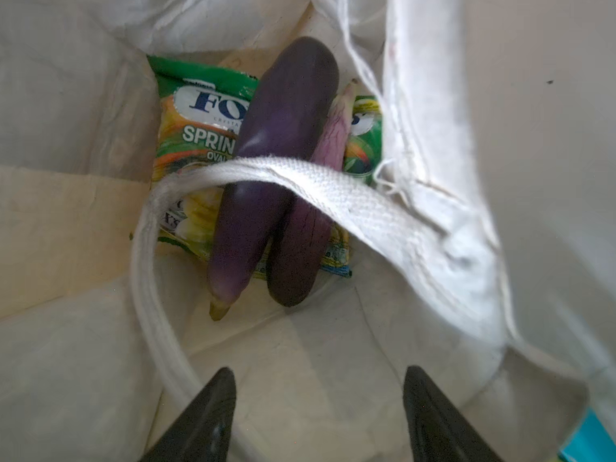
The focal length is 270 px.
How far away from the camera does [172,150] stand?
19.5cm

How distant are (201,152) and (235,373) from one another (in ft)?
0.468

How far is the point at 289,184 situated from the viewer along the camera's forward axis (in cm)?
12.0

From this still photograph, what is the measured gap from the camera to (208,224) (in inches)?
7.97

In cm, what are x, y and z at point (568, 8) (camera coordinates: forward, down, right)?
(22.8, -18.5, 23.0)

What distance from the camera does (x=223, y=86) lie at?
0.203m

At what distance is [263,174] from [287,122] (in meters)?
0.046

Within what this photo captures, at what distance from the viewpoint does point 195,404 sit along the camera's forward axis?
0.245 ft

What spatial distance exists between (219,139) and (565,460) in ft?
0.881

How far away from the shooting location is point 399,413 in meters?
0.145

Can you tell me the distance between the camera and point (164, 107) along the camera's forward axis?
19.9 cm

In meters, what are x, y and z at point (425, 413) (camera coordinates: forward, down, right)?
(0.076, 0.048, 0.033)

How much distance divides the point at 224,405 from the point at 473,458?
0.227ft

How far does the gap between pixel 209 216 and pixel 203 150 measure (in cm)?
4.4

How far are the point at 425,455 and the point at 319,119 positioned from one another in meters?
0.163

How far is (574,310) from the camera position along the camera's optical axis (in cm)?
20.8

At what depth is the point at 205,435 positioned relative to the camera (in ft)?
0.245

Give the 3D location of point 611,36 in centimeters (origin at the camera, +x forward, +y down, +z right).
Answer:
(21.6, -15.4, 25.6)
